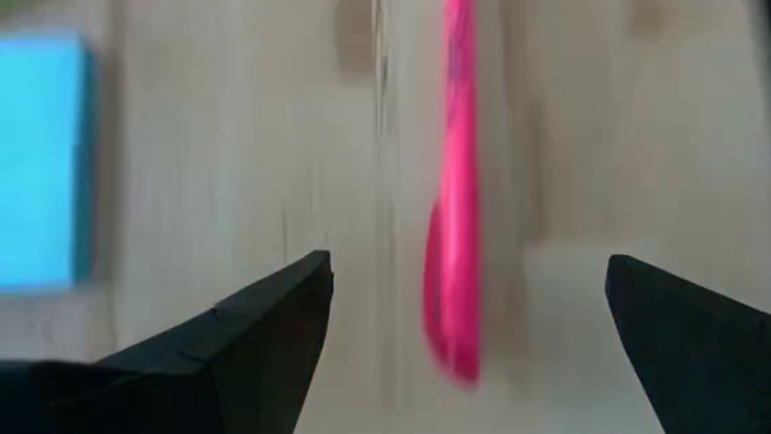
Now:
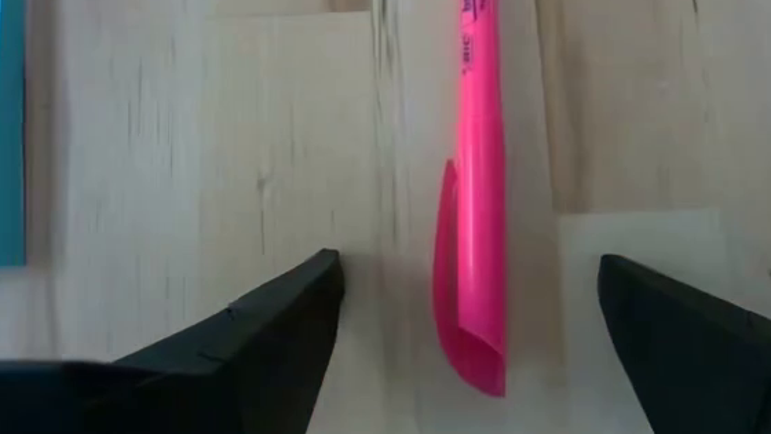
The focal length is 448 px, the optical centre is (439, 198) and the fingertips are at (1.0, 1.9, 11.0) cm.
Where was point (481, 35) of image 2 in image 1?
[460, 102]
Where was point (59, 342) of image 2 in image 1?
[117, 341]
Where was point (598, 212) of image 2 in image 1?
[557, 240]
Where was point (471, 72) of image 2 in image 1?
[453, 131]
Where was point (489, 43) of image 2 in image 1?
[467, 108]
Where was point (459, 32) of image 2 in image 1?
[443, 97]
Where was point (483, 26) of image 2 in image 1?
[463, 95]
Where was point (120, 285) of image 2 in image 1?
[167, 296]
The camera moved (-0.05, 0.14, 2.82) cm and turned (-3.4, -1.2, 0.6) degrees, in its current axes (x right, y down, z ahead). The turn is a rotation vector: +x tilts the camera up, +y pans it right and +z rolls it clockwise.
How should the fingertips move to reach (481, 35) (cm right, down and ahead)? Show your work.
In image 1: (460, 102)
Lens distortion: small
Corrected for the turn = (460, 102) rotated by (3.4, 1.2, -0.6) degrees = (469, 73)
Parallax in y = 73 - 35 = 38 px
Pixels from centre = 73 - 198 = -125 px
Depth = (focal length · move down - pixels from centre · move ahead) / parallax = (448 · 0.14 - (-125) · 2.82) / 38 = (62.72 - (-352.5)) / 38 = 415.22 / 38 = 10.9 cm
Right of the camera = (x - centre x) · depth / focal length = (481 - 439) · 10.9 / 448 = 1.0 cm
Down from the camera = (y - centre y) · depth / focal length = (35 - 198) · 10.9 / 448 = -4.0 cm
Offset = (right, down, depth) - fingertips = (1.0, -4.0, 10.9) - (1.0, 1.9, 11.0) = (0.0, -5.9, -0.1) cm
Between the fingers? no
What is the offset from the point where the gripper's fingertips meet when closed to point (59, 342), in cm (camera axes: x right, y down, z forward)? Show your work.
In image 1: (117, 341)
Lens distortion: small
Corrected for the turn = (117, 341) rotated by (3.4, 1.2, -0.6) degrees = (138, 314)
Parallax in x = 138 - 59 = 79 px
Pixels from centre = 138 - 439 = -301 px
Depth = (focal length · move right - pixels from centre · move ahead) / parallax = (448 · (-0.05) - (-301) · 2.82) / 79 = (-22.4 - (-848.82)) / 79 = 826.42 / 79 = 10.5 cm
Right of the camera = (x - centre x) · depth / focal length = (59 - 439) · 10.5 / 448 = -8.9 cm
Down from the camera = (y - centre y) · depth / focal length = (342 - 198) · 10.5 / 448 = 3.4 cm
Offset = (right, down, depth) - fingertips = (-8.9, 3.4, 10.5) - (1.0, 1.9, 11.0) = (-9.9, 1.5, -0.5) cm
Between the fingers? no
